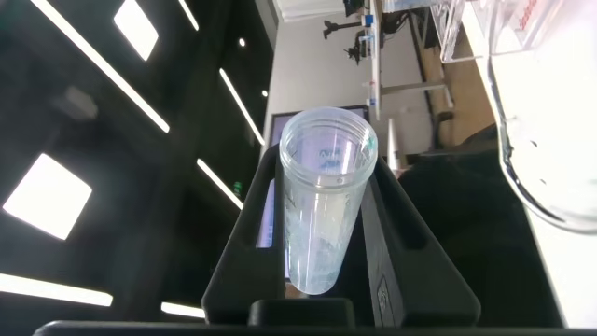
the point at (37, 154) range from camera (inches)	117.3
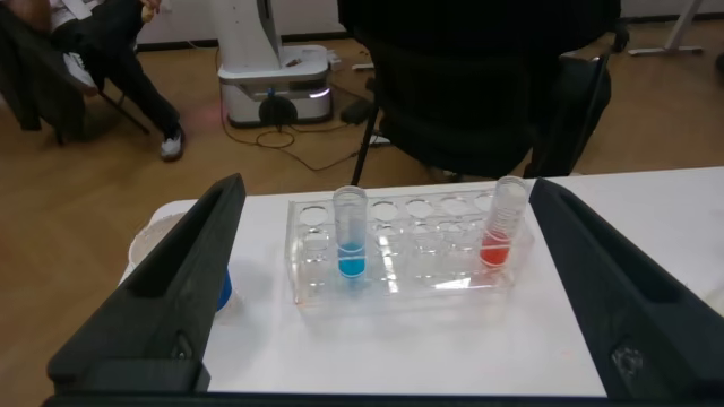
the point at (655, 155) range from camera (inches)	68.7
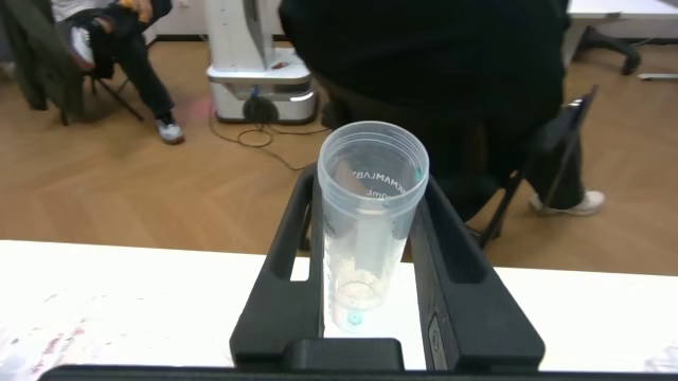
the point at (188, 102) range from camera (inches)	85.4
